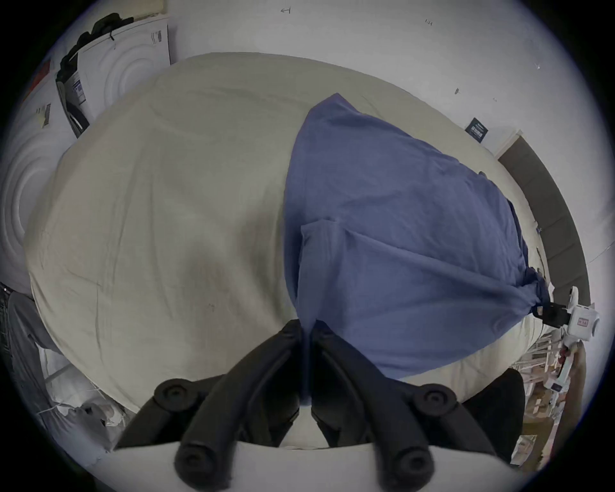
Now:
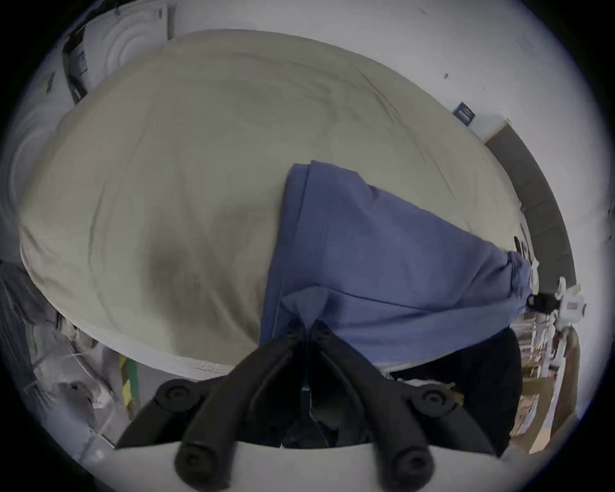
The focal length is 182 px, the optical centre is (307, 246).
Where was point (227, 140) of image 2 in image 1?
[206, 251]
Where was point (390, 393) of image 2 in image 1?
on the gripper
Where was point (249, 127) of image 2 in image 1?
[229, 228]
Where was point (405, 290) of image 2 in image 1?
hidden
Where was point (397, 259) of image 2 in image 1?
[386, 370]
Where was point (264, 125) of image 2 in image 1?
[246, 223]
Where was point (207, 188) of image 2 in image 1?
[192, 318]
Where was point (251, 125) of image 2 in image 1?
[232, 225]
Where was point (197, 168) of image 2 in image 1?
[180, 292]
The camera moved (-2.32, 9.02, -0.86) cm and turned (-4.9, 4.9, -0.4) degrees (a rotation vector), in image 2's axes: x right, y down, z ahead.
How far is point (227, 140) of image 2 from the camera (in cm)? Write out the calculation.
Match in image 1: (206, 251)
Lens distortion: too large to triangulate
Estimated depth ≈ 13.9 cm
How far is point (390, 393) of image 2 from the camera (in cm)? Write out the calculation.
Match in image 1: it moves with the camera, so can't triangulate
Estimated depth ≈ 4.6 cm
